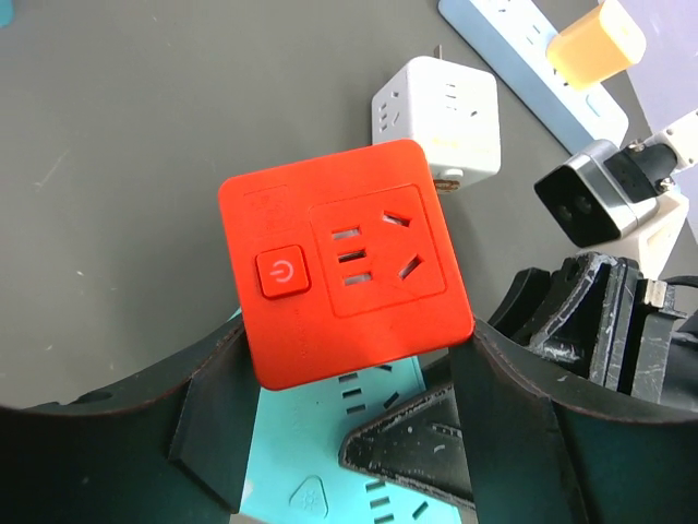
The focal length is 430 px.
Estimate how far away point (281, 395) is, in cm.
18.2
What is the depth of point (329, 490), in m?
0.180
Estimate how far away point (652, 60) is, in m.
0.400
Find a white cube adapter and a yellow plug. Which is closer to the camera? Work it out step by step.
White cube adapter: at (440, 103), depth ≈ 22.0 cm
Yellow plug: at (604, 43), depth ≈ 27.0 cm
Comparison: 22.0 < 27.0
Closer: white cube adapter
